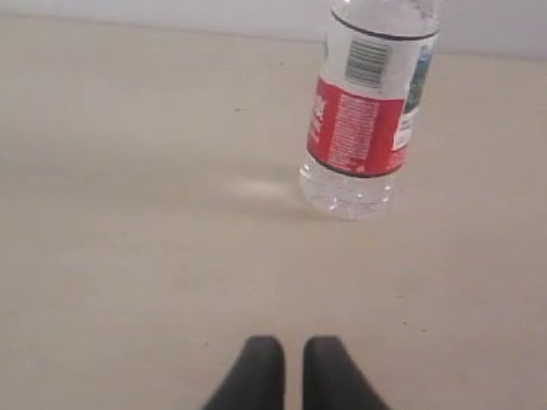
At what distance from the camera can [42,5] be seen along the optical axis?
2.070 feet

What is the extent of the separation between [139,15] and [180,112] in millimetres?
163

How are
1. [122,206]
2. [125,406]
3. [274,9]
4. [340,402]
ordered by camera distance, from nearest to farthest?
1. [340,402]
2. [125,406]
3. [122,206]
4. [274,9]

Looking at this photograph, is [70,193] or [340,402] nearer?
[340,402]

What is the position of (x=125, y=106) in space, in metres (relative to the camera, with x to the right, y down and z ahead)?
(-0.106, -0.070, 0.517)

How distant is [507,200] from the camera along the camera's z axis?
47.0cm

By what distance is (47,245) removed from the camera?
381 mm

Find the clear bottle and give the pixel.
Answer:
(372, 126)

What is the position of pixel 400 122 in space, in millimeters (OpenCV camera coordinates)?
(64, -41, 356)

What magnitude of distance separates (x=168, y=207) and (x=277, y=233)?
0.066m

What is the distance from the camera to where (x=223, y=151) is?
0.481 meters

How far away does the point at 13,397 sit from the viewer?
0.299 m

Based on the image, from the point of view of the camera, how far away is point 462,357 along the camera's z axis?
1.133 feet

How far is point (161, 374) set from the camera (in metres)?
0.317

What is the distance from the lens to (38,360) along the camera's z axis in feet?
1.035

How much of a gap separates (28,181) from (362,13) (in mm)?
223

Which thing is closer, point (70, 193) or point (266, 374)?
point (266, 374)

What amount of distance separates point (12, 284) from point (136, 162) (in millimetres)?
131
